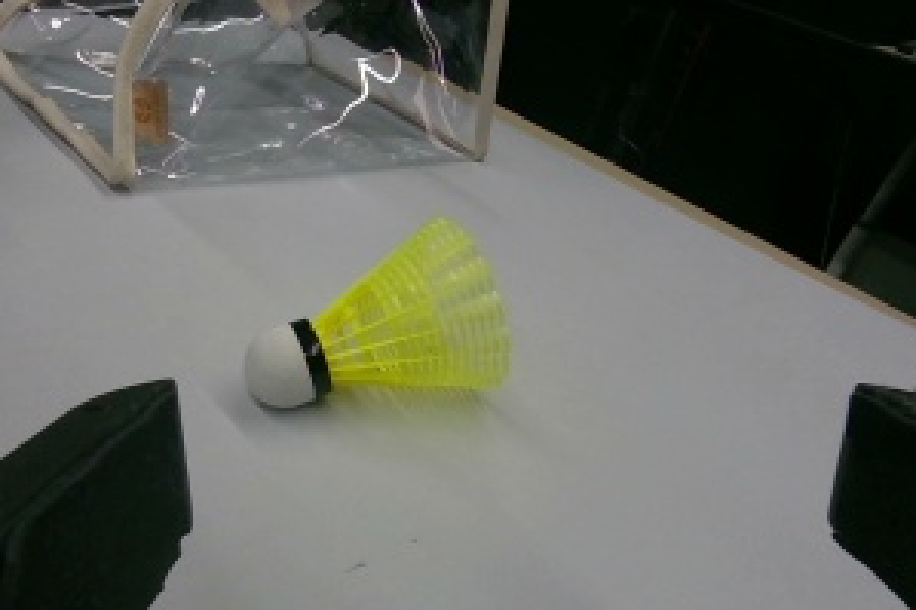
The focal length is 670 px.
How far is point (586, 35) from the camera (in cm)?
163.7
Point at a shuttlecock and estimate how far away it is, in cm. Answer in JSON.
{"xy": [396, 323], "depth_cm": 21.1}
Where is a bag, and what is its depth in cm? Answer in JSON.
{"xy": [249, 75], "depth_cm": 47.6}
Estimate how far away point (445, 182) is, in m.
0.419
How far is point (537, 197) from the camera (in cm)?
43.7
